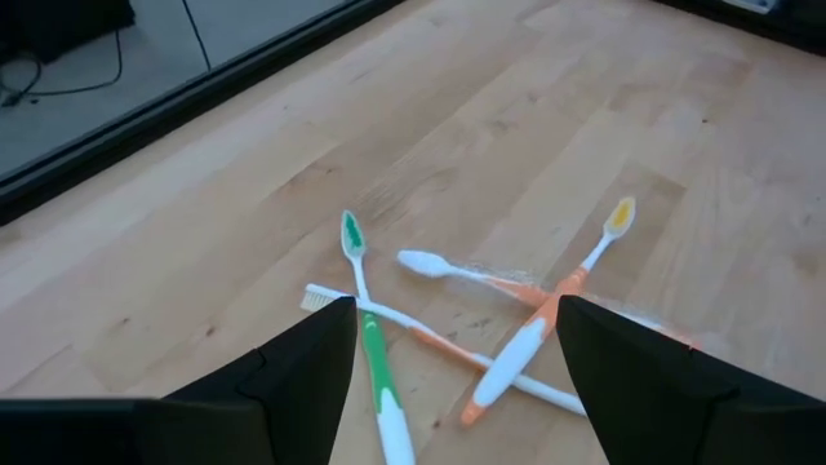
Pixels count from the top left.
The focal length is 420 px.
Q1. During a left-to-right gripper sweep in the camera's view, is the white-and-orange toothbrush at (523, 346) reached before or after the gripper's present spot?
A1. after

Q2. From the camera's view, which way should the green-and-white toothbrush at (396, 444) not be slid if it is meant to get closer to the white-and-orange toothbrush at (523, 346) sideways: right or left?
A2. left

